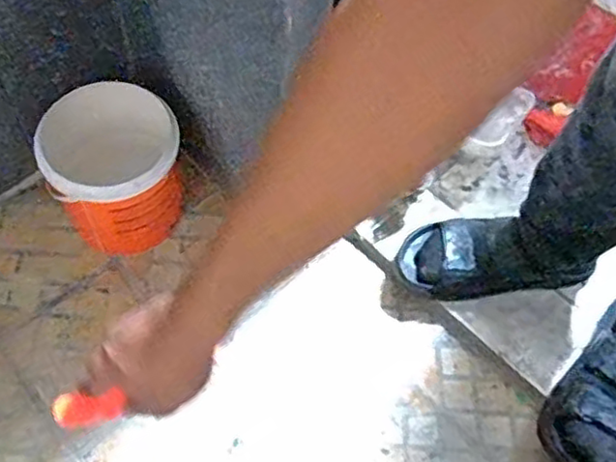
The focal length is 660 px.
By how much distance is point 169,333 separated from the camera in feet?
1.439

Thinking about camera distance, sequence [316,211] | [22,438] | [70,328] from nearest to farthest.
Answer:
[316,211] < [22,438] < [70,328]

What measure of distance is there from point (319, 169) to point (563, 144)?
53.4cm

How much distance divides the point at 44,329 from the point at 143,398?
53.8cm

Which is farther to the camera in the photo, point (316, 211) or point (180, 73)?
point (180, 73)

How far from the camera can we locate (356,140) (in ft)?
1.156

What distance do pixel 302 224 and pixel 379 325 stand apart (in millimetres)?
628

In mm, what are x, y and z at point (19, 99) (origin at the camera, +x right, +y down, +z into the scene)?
(-420, -193, 921)

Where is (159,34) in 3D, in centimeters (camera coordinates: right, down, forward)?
(-21.1, -27.9, 90.8)

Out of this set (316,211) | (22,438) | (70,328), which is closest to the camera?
(316,211)

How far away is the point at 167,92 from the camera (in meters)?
0.941

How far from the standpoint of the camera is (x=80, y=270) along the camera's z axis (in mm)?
988

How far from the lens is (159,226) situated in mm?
1010

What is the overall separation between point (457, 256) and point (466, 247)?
0.059 ft

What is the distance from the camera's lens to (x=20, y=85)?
909mm

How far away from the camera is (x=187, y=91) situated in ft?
3.101

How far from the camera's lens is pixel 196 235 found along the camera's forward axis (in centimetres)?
100.8

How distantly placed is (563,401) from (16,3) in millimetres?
873

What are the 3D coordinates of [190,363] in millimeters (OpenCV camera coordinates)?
(-82, 92, 453)

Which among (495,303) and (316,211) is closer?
(316,211)

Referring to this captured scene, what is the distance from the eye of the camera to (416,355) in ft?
3.185

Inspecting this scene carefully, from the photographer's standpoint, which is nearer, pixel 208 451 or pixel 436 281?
pixel 208 451

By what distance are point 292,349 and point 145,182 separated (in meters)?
0.321
